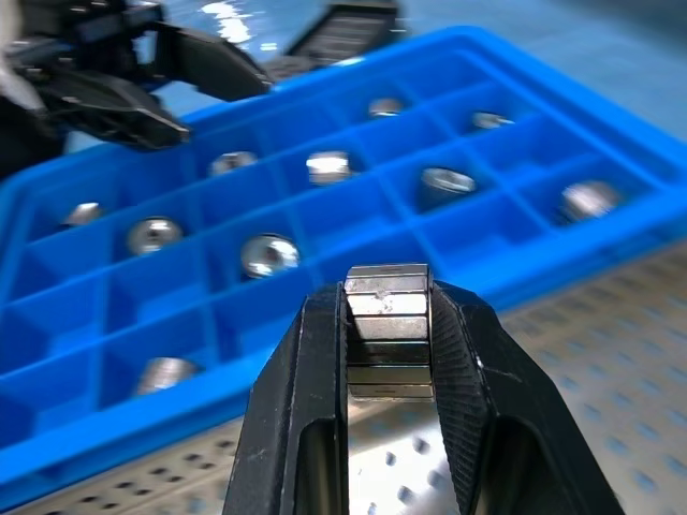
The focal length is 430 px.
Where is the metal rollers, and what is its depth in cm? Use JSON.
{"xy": [388, 321], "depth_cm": 9.1}
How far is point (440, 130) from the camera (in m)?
0.260
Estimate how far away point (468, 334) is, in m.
0.072
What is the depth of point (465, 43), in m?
0.288
